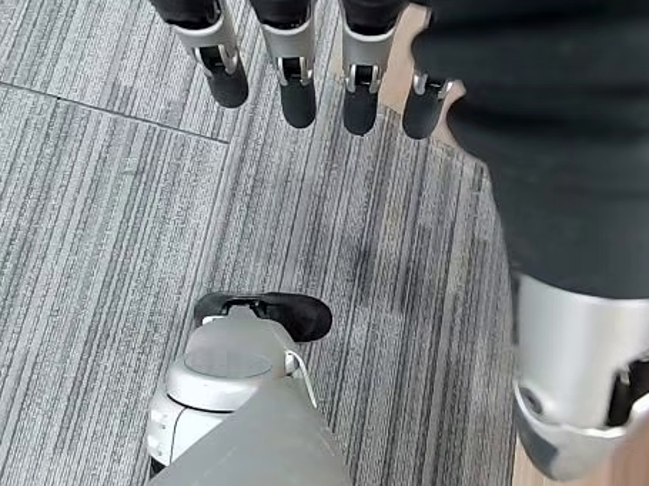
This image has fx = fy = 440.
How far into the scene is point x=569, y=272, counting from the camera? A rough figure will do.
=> 65mm
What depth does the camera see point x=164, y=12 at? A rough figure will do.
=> 115mm
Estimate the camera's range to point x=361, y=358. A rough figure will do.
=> 637mm
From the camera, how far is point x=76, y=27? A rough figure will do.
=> 608mm
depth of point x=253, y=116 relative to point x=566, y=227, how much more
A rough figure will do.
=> 581mm
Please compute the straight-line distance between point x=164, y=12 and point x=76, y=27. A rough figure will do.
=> 621mm
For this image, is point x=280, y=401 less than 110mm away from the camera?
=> No
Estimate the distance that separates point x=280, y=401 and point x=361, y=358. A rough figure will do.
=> 410mm
